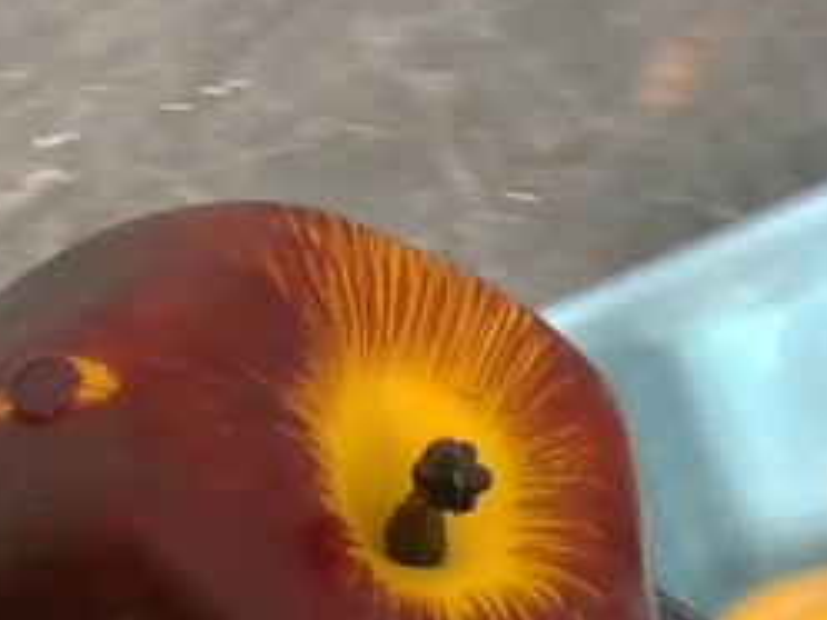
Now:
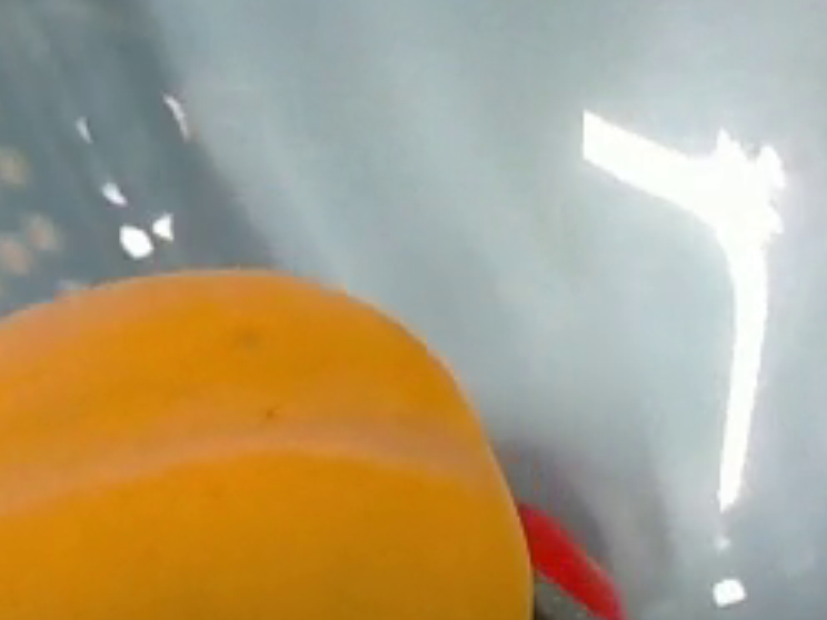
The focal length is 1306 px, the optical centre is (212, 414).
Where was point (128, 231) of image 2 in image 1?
hidden
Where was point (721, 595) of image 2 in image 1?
out of view
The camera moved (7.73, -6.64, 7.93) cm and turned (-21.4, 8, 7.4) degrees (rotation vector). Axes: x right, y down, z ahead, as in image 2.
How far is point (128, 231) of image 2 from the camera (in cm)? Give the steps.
Match in image 1: hidden, so can't triangulate
Depth by eye ≈ 27.1 cm
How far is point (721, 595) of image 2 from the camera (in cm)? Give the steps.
Match in image 1: out of view, so can't triangulate
Depth by eye ≈ 27.5 cm
